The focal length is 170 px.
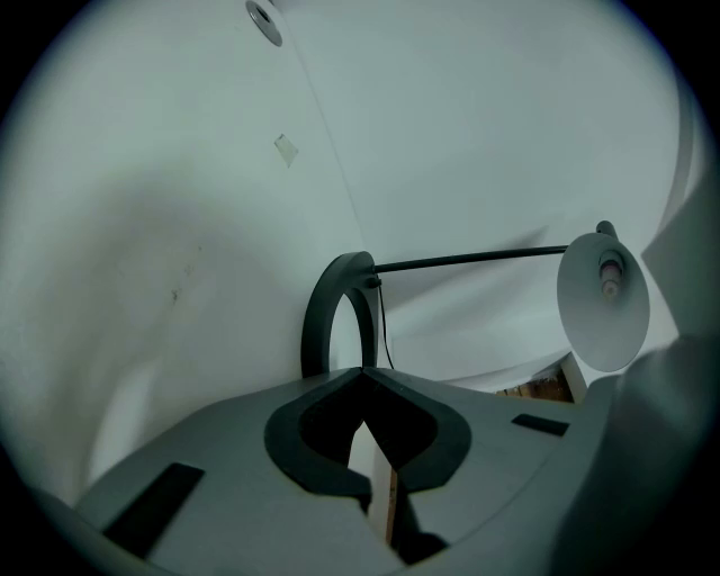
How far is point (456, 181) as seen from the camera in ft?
0.707

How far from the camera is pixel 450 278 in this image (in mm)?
337

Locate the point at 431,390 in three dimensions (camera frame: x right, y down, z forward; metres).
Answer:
(0.033, 0.048, 0.067)

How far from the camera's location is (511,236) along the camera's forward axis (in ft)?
0.849

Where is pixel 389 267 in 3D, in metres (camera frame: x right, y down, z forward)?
(0.039, -0.024, 0.210)

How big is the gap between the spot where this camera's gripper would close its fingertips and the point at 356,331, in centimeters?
7.0

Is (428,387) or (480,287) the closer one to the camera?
(428,387)

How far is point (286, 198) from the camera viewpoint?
9.6 cm

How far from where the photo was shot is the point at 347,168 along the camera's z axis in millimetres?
220

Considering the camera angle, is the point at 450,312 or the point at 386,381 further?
the point at 450,312

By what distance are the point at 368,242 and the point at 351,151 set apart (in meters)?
0.152

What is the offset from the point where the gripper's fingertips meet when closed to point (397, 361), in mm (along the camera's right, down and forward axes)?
(104, 164, 346)

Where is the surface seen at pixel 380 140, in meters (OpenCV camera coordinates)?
(0.031, -0.202, 0.190)

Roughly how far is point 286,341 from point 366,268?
121 millimetres

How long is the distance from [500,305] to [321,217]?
49.0 cm

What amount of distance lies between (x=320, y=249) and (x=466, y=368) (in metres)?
0.476

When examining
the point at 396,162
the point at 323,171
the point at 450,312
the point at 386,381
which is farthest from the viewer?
the point at 450,312

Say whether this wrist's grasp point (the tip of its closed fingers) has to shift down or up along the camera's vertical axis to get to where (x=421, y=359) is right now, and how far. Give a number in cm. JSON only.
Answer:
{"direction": "down", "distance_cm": 15.4}

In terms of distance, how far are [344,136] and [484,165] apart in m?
0.212

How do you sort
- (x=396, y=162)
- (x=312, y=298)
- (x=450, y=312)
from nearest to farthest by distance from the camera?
1. (x=312, y=298)
2. (x=396, y=162)
3. (x=450, y=312)

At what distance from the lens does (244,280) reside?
0.065 m

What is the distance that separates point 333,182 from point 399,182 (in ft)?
0.351

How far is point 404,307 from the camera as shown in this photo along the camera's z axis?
0.407 meters

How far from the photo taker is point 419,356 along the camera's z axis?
449 mm

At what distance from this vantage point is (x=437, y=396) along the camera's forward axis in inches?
2.42

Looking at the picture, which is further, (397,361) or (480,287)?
(397,361)

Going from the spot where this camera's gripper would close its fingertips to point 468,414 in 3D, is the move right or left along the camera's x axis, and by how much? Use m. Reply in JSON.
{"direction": "right", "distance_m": 0.032}
